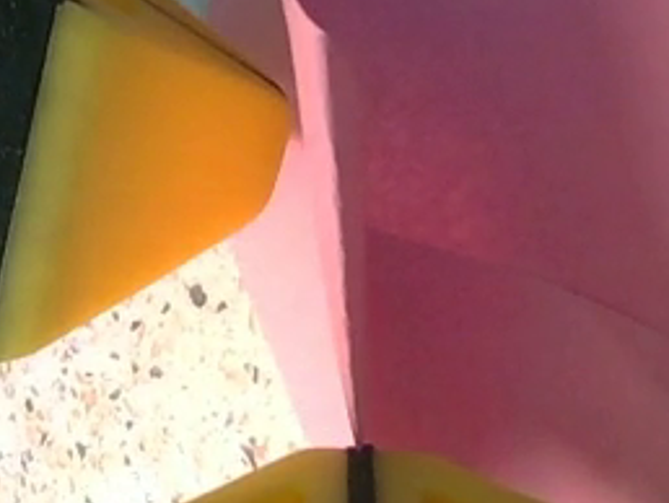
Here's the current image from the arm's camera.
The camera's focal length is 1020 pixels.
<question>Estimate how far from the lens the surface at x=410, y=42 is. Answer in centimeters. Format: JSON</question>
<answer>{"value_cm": 12.1}</answer>
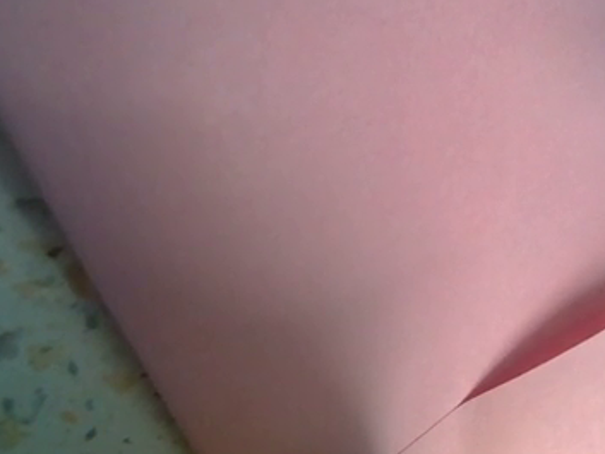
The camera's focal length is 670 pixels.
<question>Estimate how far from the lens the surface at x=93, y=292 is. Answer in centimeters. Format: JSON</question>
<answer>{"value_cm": 6.6}</answer>
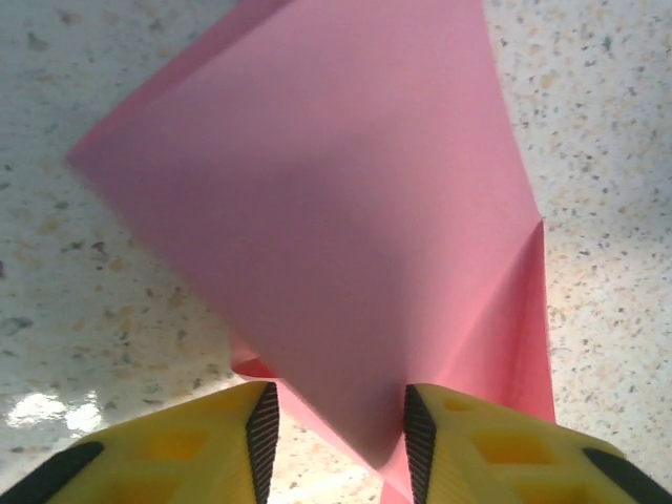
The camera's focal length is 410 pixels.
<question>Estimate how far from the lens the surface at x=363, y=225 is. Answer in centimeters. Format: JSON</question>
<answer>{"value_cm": 10.2}</answer>
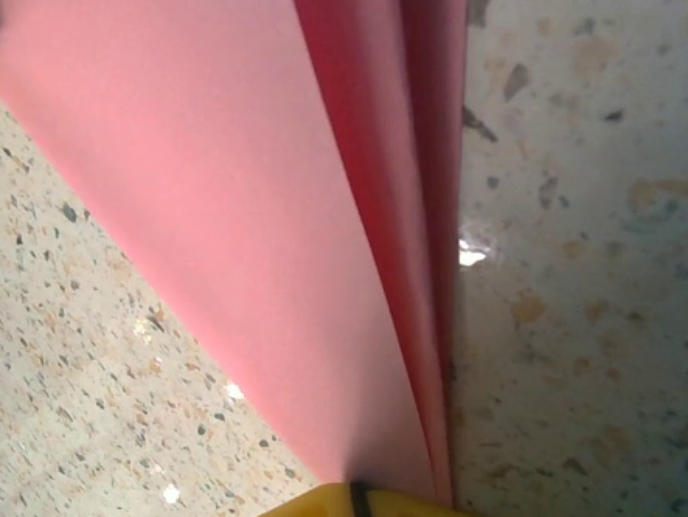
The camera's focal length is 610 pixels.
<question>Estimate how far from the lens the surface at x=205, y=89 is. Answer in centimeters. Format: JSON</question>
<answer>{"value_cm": 7.4}</answer>
